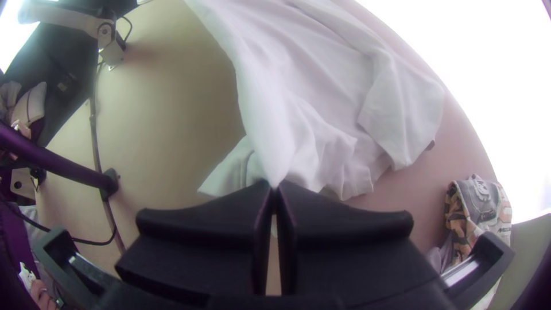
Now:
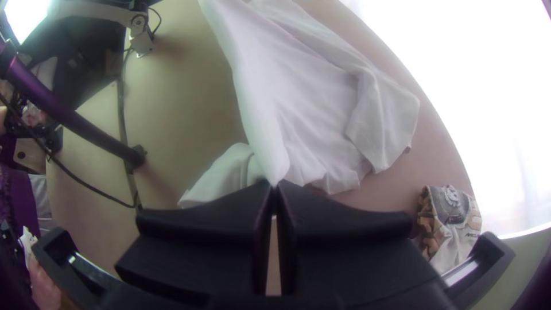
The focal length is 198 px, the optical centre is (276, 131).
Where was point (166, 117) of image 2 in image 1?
[137, 133]
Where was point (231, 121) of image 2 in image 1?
[209, 131]
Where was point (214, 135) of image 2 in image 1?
[191, 150]
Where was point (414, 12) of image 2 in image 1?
out of view
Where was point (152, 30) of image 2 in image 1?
[124, 38]
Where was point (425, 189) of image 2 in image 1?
[451, 185]
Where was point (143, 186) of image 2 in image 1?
[119, 215]
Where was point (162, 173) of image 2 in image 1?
[138, 200]
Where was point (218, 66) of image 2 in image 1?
[192, 67]
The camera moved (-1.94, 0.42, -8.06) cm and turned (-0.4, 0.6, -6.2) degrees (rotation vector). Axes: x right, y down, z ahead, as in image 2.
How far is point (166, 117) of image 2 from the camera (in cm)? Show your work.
Same point in image 1: (137, 133)
Lens distortion: too large to triangulate
Estimated depth ≈ 36.8 cm
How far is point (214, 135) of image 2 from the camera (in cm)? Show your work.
Same point in image 1: (191, 150)
Lens distortion: too large to triangulate
Estimated depth ≈ 36.1 cm
